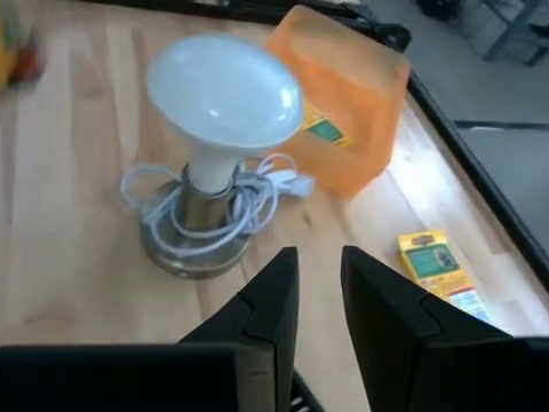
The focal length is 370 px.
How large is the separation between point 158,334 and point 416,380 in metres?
0.262

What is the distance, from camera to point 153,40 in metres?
0.490

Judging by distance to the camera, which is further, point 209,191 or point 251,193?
point 251,193

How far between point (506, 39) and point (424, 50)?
758mm

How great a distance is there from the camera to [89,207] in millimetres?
331

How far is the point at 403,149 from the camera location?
0.514 meters

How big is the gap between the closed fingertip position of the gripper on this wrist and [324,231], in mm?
284

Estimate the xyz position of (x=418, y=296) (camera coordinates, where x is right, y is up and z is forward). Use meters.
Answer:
(0.028, -0.018, 0.072)

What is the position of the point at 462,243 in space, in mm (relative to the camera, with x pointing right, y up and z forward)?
(227, -45, 439)

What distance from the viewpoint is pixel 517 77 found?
9.666 ft

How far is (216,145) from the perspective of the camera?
198 millimetres

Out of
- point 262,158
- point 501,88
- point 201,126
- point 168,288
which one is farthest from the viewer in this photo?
point 501,88

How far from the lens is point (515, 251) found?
459 mm

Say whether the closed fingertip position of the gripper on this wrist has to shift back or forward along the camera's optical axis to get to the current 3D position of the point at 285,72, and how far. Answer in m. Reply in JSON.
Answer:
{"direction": "forward", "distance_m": 0.127}

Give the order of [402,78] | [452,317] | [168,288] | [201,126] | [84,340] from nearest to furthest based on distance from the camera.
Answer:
[452,317], [201,126], [84,340], [168,288], [402,78]

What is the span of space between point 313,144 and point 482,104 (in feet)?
8.506

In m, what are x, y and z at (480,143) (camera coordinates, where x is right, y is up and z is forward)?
(1.254, 0.379, 2.198)

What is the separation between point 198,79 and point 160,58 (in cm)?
2.7

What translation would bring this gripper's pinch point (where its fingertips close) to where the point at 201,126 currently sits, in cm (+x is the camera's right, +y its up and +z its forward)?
(-5.4, 5.9, 8.8)

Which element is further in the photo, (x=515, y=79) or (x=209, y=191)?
(x=515, y=79)

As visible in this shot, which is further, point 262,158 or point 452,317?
point 262,158

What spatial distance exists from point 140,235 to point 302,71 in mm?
350

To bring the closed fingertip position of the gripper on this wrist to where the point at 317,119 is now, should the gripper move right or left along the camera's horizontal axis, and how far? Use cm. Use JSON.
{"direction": "right", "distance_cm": 3.9}

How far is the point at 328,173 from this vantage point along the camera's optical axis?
406mm

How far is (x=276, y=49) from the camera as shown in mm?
493

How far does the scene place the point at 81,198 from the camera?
1.094ft

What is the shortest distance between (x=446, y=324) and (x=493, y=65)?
354.8 centimetres
